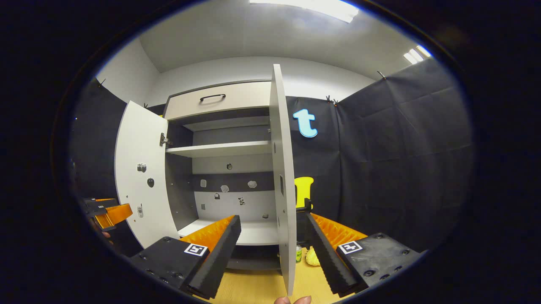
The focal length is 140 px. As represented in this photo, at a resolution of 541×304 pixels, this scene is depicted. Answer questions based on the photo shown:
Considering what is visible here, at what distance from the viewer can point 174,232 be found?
0.374 metres

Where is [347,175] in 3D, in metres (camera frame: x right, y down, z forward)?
(0.621, 0.183, 0.976)

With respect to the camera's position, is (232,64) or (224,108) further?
(232,64)

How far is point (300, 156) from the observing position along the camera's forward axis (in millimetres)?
1007

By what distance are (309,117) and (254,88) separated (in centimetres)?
68.7

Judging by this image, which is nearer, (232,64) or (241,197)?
(241,197)

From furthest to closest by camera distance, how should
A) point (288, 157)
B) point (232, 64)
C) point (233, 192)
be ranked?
point (232, 64) → point (233, 192) → point (288, 157)

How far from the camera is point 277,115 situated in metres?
0.257

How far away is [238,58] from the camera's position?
1480 millimetres

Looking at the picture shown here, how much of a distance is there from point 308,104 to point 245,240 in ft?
4.060

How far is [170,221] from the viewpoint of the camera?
38.2 centimetres

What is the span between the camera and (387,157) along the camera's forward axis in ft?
2.137

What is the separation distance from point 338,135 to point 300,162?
0.492 meters

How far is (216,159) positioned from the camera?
0.749 meters

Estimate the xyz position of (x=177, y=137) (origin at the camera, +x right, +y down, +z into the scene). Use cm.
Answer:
(-45.7, -10.1, 54.0)

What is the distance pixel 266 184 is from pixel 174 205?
52.3cm

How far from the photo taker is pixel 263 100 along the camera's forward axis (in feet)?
1.652

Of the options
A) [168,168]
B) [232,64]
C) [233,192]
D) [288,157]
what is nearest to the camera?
[288,157]

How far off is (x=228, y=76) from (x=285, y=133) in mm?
1684

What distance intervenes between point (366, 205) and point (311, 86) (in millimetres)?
1479

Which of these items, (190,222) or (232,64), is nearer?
(190,222)

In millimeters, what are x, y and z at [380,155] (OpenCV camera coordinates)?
(745, 2, 711)

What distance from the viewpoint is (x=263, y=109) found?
51.8 centimetres
